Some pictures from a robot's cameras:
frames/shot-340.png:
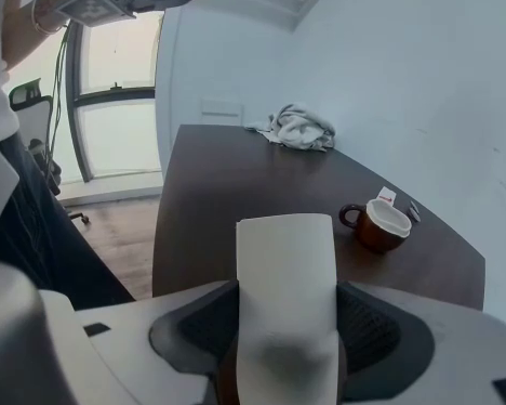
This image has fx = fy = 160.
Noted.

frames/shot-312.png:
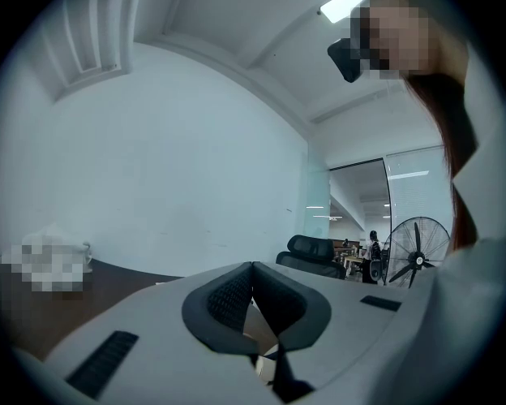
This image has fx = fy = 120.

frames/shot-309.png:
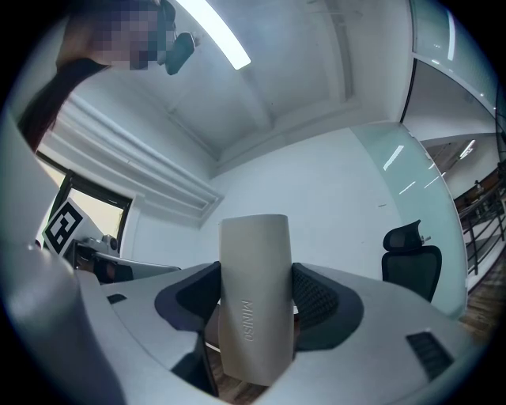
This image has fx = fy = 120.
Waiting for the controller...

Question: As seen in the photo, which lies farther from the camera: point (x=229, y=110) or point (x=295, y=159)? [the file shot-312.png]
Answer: point (x=295, y=159)

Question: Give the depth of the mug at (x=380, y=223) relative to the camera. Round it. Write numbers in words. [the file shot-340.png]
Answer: twenty-two centimetres

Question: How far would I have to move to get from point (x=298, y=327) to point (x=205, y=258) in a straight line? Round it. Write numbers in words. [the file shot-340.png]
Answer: seventeen centimetres

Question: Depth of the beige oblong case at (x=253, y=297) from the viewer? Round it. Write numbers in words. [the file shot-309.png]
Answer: eight centimetres

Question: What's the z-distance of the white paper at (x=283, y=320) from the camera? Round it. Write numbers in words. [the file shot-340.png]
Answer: eight centimetres

